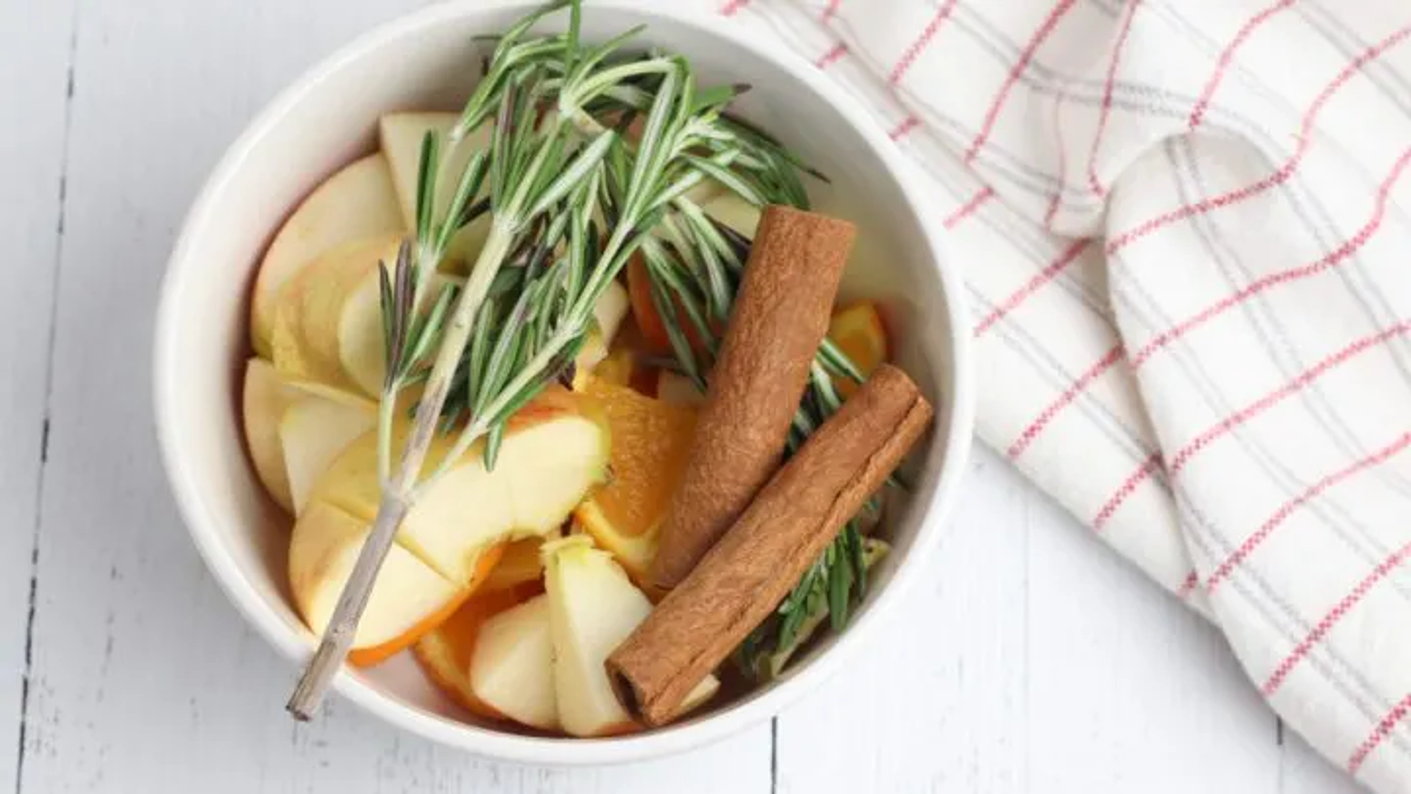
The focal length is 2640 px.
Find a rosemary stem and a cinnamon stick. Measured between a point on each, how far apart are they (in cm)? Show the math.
Rosemary stem: at (400, 481), depth ~ 49.7 cm
Cinnamon stick: at (753, 379), depth ~ 53.3 cm
Difference across the image ~ 7.0 cm
Depth difference = 53.3 - 49.7 = 3.6 cm
Total distance = sqrt(difference across the image**2 + depth difference**2) = sqrt(7.0**2 + 3.6**2) = 7.9 cm
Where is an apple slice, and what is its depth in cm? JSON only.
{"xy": [483, 495], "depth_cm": 51.8}
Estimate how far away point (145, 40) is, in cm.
62.7
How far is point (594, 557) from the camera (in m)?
0.527
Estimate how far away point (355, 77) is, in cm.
54.5
